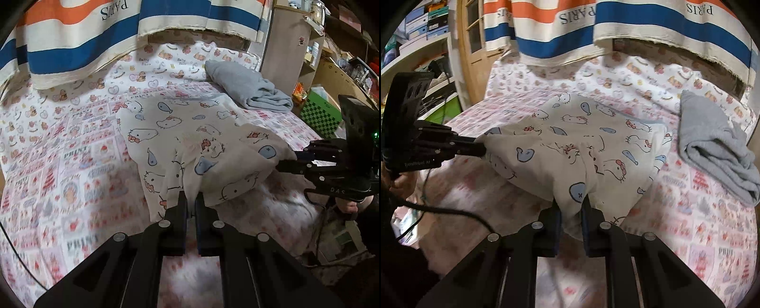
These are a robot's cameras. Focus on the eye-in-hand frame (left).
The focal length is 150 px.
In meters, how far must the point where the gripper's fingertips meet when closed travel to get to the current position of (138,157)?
0.086

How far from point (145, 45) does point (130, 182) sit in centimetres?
37.9

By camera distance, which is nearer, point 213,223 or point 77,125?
point 213,223

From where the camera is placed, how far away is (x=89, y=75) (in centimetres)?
29.2

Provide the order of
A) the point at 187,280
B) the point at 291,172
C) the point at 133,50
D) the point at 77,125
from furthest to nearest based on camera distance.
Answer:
the point at 133,50, the point at 77,125, the point at 291,172, the point at 187,280

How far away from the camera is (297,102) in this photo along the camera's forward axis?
518 millimetres

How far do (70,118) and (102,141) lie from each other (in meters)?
0.177

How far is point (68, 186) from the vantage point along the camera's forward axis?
0.524ft

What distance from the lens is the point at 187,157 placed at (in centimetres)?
13.8

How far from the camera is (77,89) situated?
29.4cm

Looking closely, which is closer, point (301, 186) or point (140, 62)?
point (301, 186)

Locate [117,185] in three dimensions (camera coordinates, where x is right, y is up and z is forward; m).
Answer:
(-0.094, -0.037, 0.176)

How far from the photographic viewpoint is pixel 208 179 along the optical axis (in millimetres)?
119

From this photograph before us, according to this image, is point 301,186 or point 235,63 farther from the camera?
point 235,63

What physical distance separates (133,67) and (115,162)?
309 mm

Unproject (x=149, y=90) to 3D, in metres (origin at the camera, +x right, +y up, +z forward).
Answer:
(-0.119, 0.205, 0.395)

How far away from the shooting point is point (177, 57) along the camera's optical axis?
385 mm

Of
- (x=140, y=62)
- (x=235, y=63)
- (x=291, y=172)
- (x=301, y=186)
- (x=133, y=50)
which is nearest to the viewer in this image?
(x=291, y=172)

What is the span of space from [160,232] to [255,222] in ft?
0.483

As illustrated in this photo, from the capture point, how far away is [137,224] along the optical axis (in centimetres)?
14.6

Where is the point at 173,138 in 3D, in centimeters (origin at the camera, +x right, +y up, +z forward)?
(-2.1, 2.8, 20.5)

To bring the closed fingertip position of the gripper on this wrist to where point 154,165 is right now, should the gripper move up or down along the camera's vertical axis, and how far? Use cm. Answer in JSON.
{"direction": "up", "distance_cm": 2.5}

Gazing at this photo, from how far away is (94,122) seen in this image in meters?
0.265

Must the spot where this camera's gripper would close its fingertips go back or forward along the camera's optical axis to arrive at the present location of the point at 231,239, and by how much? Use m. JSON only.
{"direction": "back", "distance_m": 0.067}

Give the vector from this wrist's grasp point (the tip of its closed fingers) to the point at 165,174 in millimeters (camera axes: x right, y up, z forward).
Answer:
(-26, 16, 31)

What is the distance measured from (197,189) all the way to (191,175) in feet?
0.043

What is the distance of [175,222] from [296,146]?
342 mm
